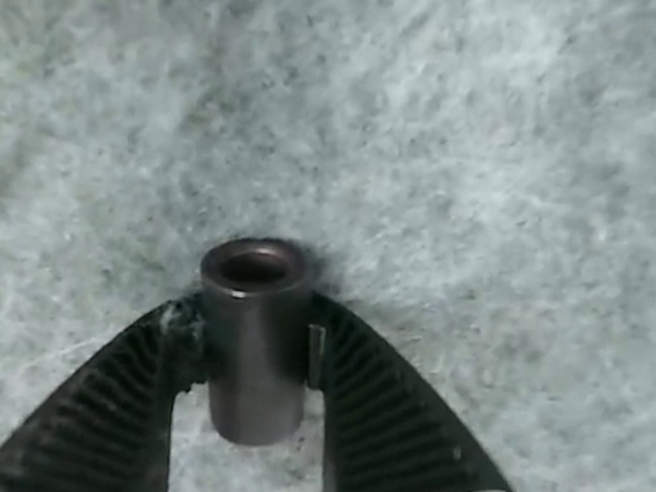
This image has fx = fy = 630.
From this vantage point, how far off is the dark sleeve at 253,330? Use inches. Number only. 4.1
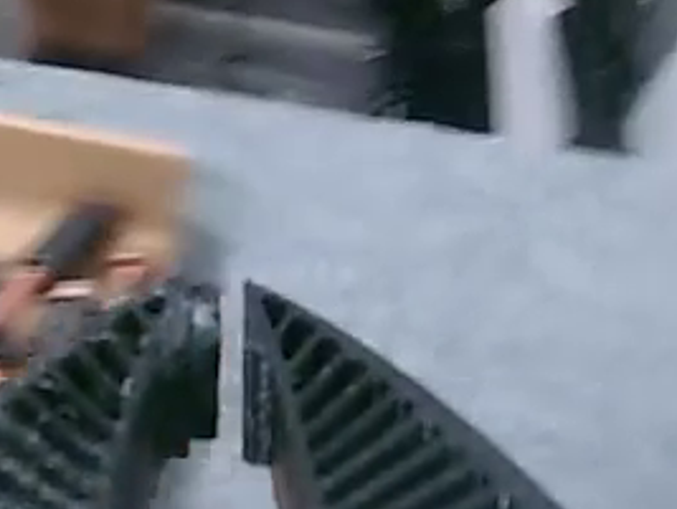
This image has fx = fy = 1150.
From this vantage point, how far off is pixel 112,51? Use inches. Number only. 53.3
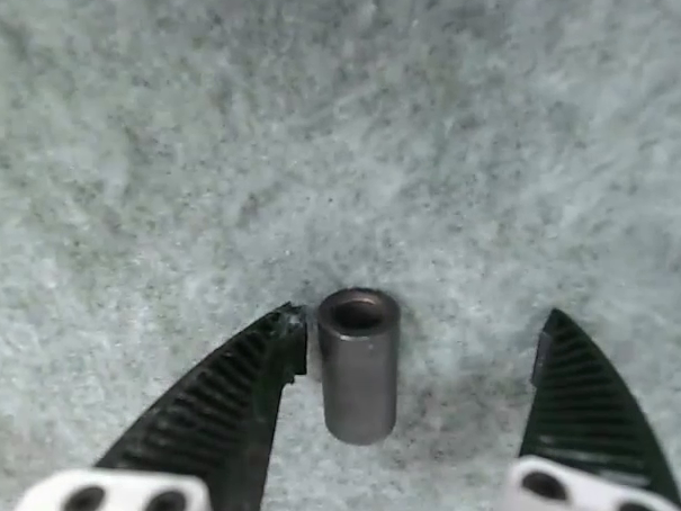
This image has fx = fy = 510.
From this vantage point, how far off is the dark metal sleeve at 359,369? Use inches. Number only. 4.3
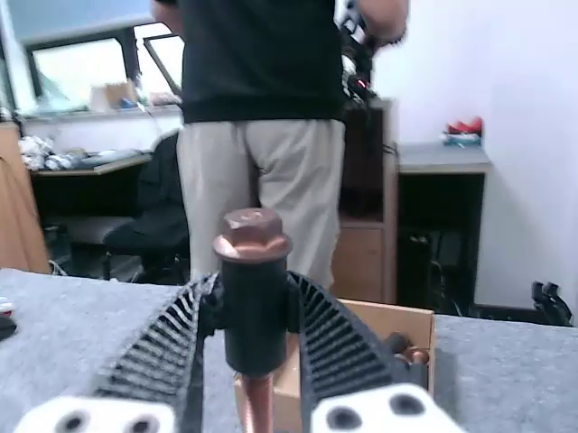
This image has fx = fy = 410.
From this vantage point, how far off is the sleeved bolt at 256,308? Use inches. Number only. 4.3
